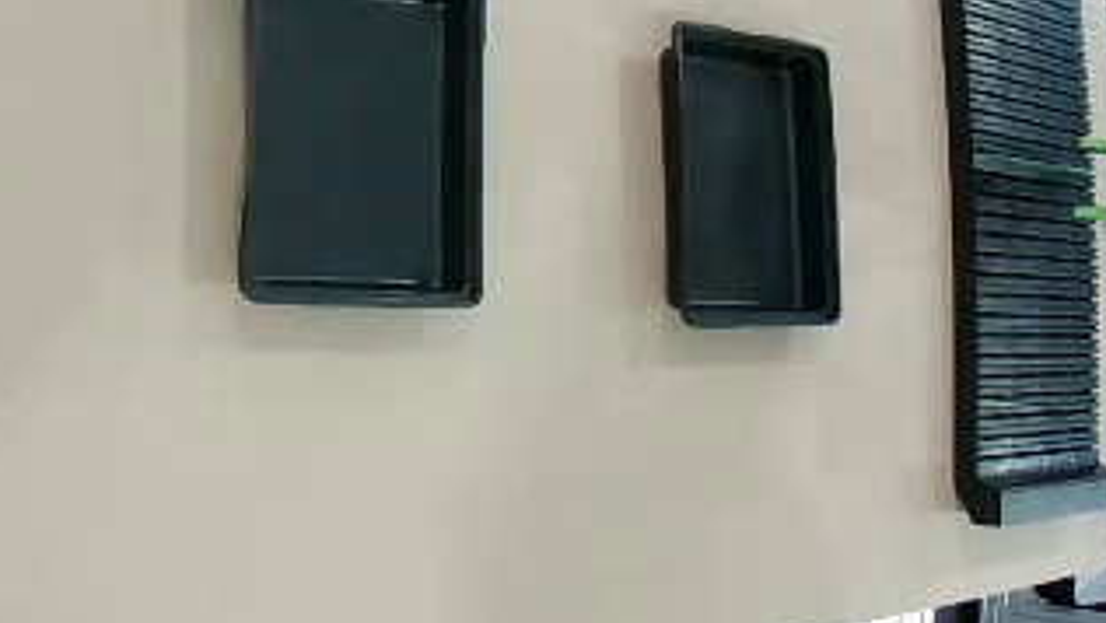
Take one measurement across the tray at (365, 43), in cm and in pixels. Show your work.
Real size ≈ 12.8 cm
Edge pixels: (251, 122), (482, 125)
Size in the image = √((482 − 251)² + (125 − 122)²) = 231 px
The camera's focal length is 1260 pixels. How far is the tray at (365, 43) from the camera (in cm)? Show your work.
Distance from the camera = focal length × real size / size in the image = 1260 × 12.8 / 231 = 69.8 cm
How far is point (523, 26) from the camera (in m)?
0.729
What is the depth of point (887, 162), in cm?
87.9
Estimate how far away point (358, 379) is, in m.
0.683
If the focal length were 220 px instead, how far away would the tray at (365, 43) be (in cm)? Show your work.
Distance from the camera = focal length × real size / size in the image = 220 × 12.8 / 231 = 12.2 cm
